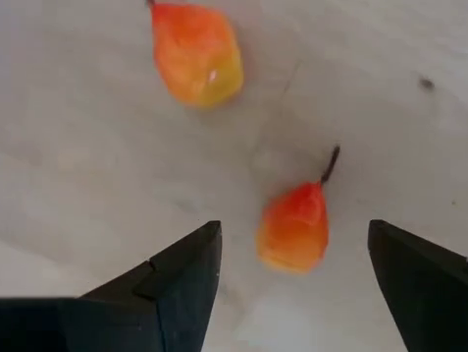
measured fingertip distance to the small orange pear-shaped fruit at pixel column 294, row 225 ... 13 millimeters.
